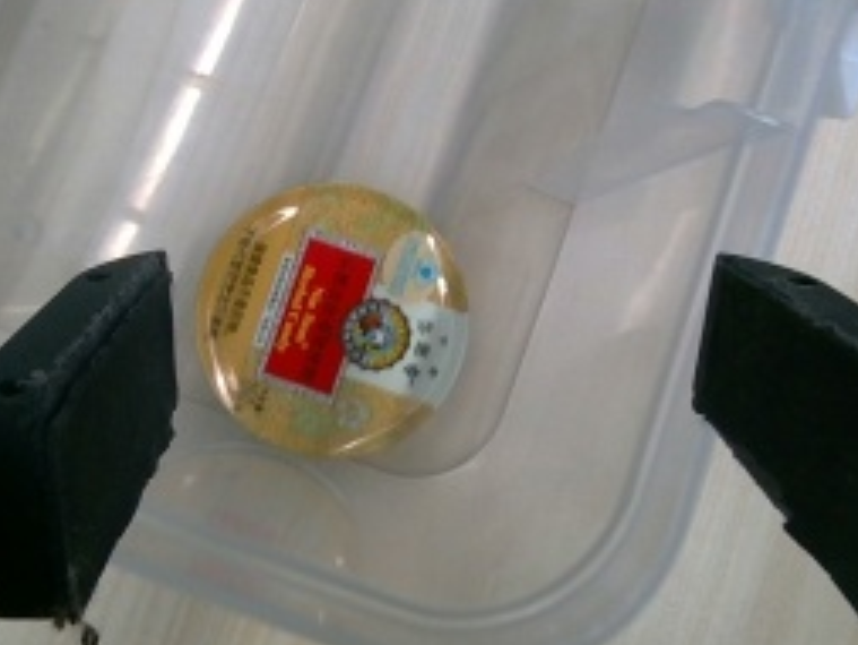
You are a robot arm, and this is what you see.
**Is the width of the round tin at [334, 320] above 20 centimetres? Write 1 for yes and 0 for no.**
0

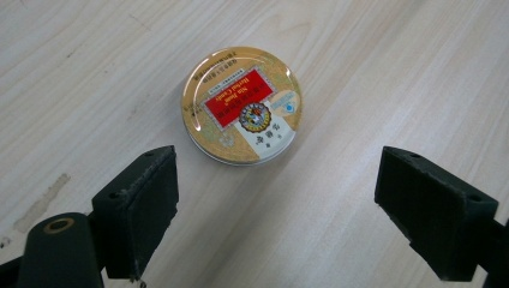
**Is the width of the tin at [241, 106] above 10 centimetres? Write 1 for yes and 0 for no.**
0

